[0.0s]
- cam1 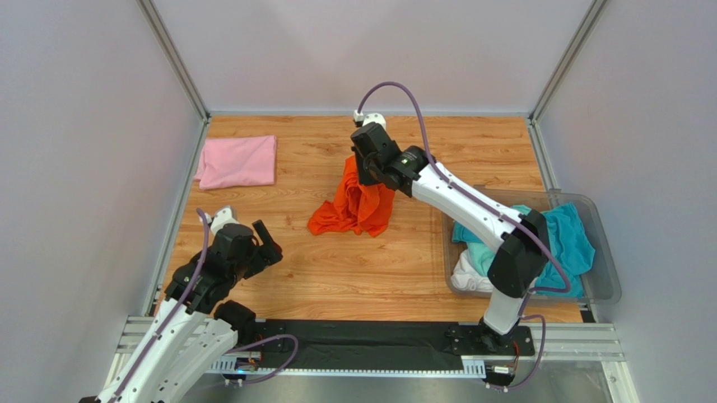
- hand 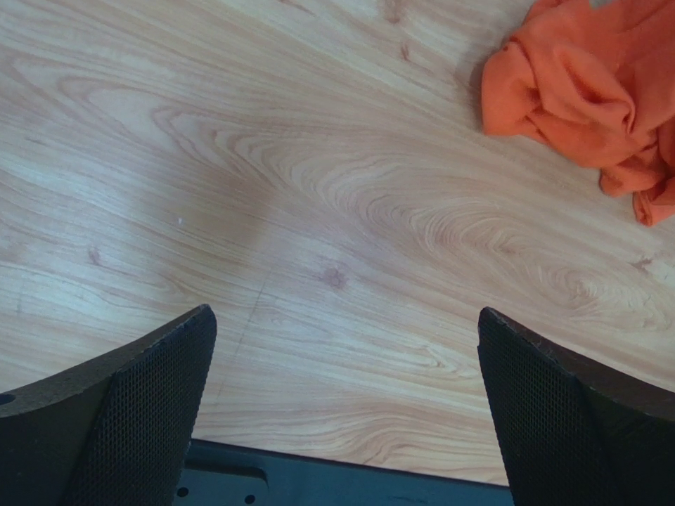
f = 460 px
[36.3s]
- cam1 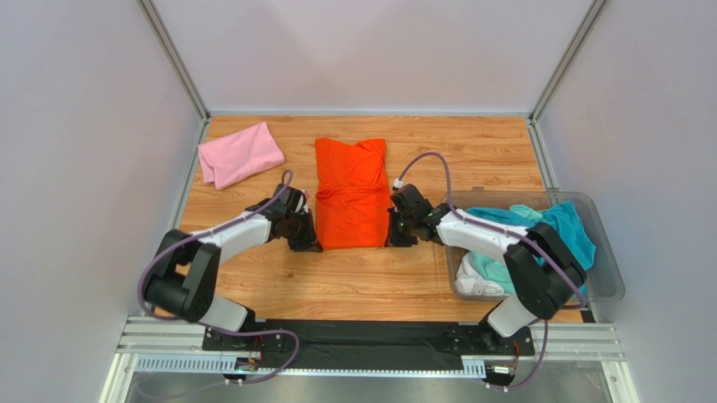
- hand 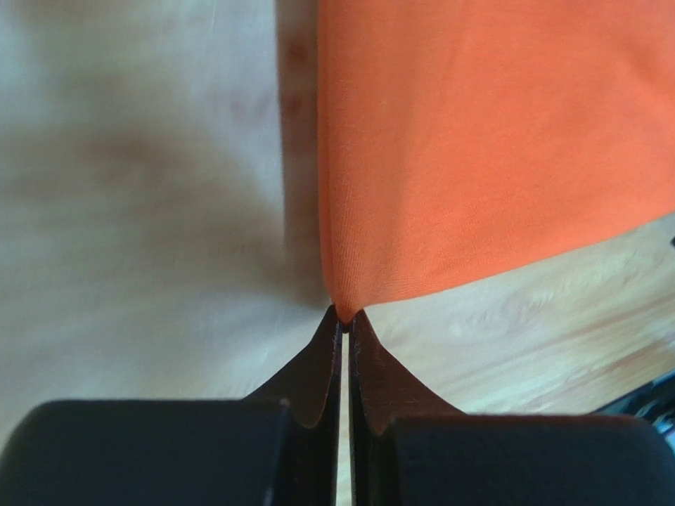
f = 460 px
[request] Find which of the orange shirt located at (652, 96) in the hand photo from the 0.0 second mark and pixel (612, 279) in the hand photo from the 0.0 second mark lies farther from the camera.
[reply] Of the orange shirt located at (652, 96) in the hand photo from the 0.0 second mark and pixel (612, 279) in the hand photo from the 0.0 second mark, the one with the larger depth is pixel (612, 279) in the hand photo from the 0.0 second mark.
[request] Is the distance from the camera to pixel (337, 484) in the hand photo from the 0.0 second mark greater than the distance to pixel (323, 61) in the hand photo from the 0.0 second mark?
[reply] yes
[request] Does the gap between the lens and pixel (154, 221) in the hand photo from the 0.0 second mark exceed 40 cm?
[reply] no
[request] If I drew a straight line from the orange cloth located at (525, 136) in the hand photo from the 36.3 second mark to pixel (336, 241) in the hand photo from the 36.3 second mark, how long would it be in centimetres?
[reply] Pixel (336, 241) in the hand photo from the 36.3 second mark lies at a distance from the orange cloth located at (525, 136) in the hand photo from the 36.3 second mark of about 7.1 cm.
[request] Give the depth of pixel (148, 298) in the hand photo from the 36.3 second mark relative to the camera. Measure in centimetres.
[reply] Seen from the camera, pixel (148, 298) in the hand photo from the 36.3 second mark lies at a depth of 11.9 cm.
